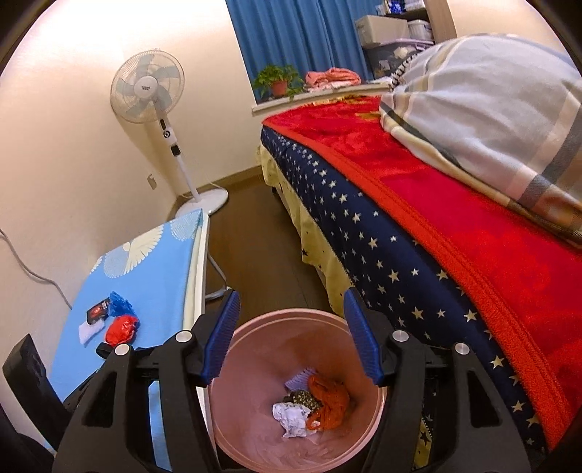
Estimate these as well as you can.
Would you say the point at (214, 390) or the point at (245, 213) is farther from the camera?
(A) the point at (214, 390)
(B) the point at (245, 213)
B
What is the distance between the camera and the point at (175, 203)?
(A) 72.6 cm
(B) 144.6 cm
B
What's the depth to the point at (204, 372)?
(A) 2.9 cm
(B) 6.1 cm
B
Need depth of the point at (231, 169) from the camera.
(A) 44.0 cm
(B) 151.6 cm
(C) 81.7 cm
B
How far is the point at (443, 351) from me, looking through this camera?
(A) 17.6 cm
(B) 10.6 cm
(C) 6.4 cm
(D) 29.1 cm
C
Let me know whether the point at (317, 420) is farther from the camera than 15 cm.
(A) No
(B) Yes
B
